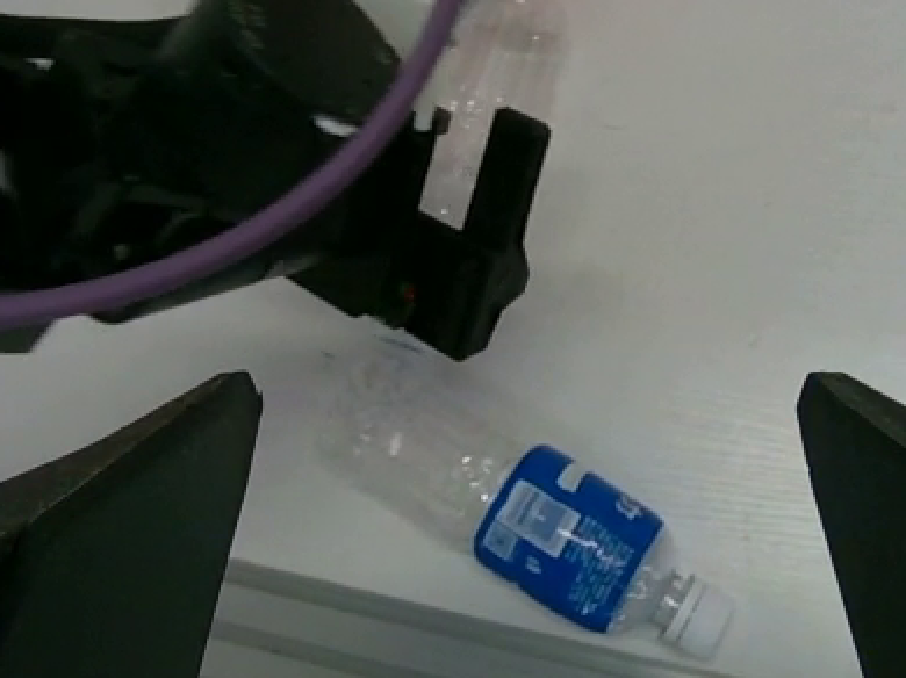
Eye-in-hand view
Question: Give me the fingertip distance to the blue-labelled bottle @ 570,537.
Answer: 265 millimetres

